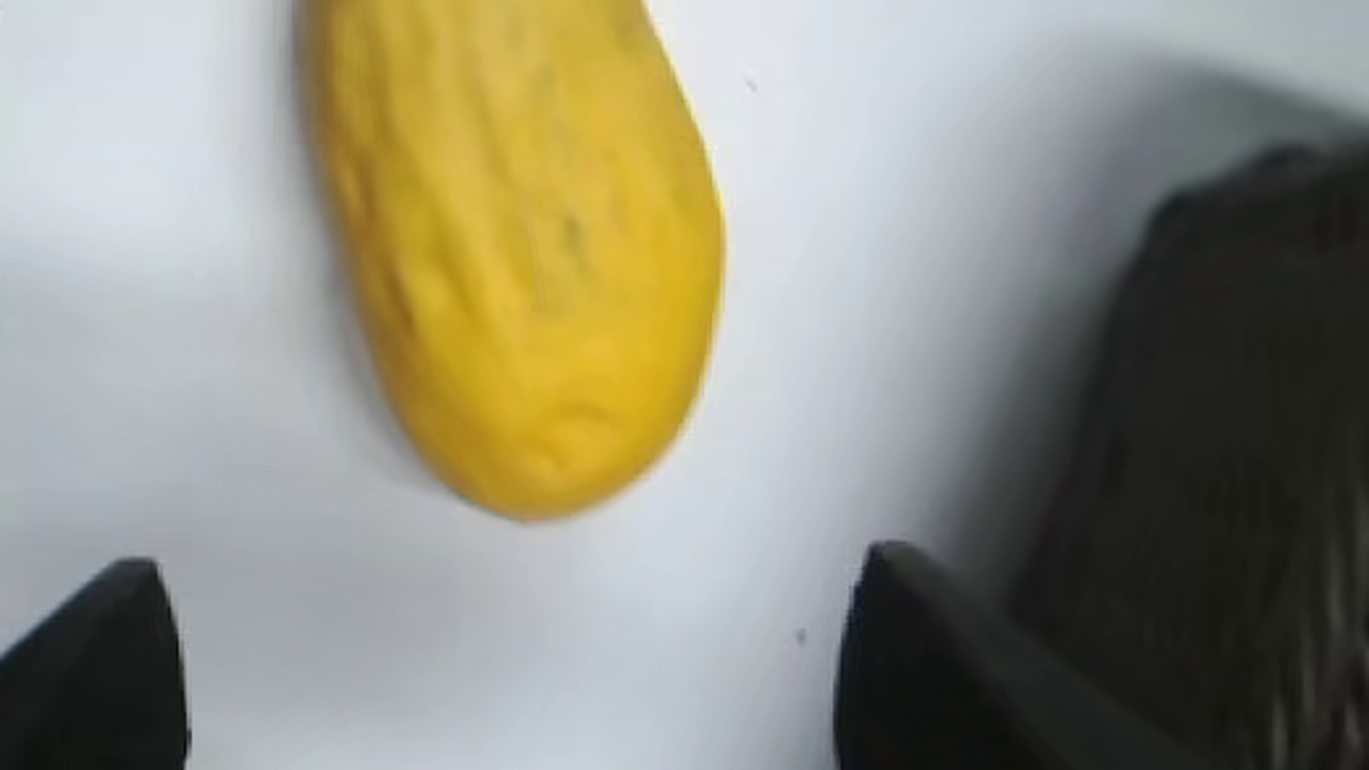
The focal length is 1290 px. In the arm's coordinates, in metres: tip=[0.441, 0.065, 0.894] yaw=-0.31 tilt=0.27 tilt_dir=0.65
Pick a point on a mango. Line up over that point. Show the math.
Mango: pixel (505, 166)
Going straight down, the gripper lands at: (438, 470)
Offset right in the picture ≈ 0.009 m
Offset up in the picture ≈ 0.044 m
Picture right, in the arm's axes = (cos(yaw), sin(yaw)) = (cos(-0.31), sin(-0.31)) = (0.952, -0.305)
Picture up, in the arm's axes = (-sin(yaw), cos(yaw)) = (0.305, 0.952)
Move = offset right × picture right + offset up × picture up = 0.009 × (0.952, -0.305) + 0.044 × (0.305, 0.952) = (0.022, 0.039) m
Target = tip + move = (0.441, 0.065) + (0.022, 0.039) = (0.463, 0.104) m
Distance to move = √(0.022² + 0.039²) = 0.045 m
Lined up to begin with (within 0.02 m)? 0.045 ≥ 0.02, so no
